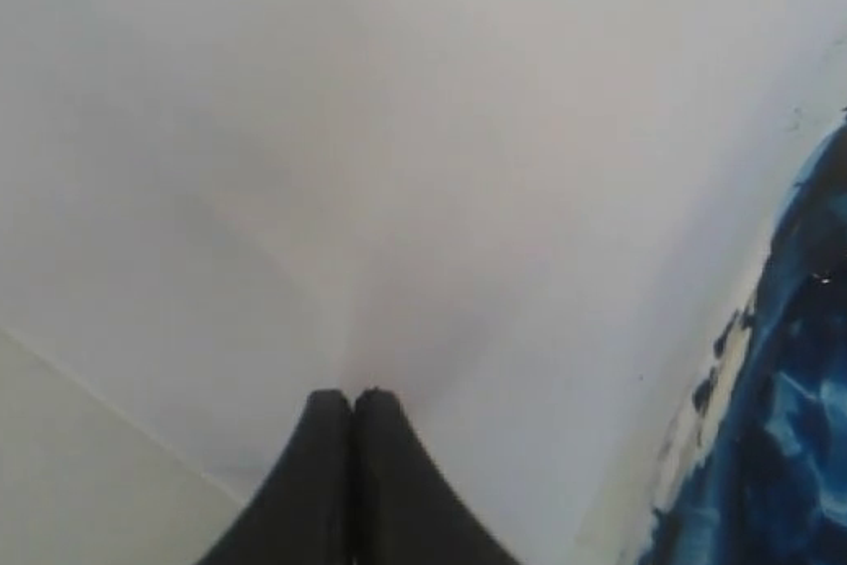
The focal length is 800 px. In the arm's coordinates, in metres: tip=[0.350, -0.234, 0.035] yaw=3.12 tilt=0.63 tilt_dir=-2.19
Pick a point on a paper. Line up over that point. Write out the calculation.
Paper: at (359, 142)
Where the gripper would land: (321, 442)
Error right in the image ≈ 0.007 m
Error up in the image ≈ 0.051 m
Image right, in the arm's axes = (cos(yaw), sin(yaw)) = (cos(3.12), sin(3.12)) = (-1.000, 0.022)
Image up, in the arm's axes = (-sin(yaw), cos(yaw)) = (-0.022, -1.000)
Move = error right · image right + error up · image up = 0.007 · (-1.000, 0.022) + 0.051 · (-0.022, -1.000) = (-0.008, -0.051) m
New position = tip + move = (0.350, -0.234) + (-0.008, -0.051) = (0.342, -0.285) m
Distance to move = √((-0.008)² + (-0.051)²) = 0.052 m
Lined up before moving (within 0.02 m)? 0.052 ≥ 0.02, so no
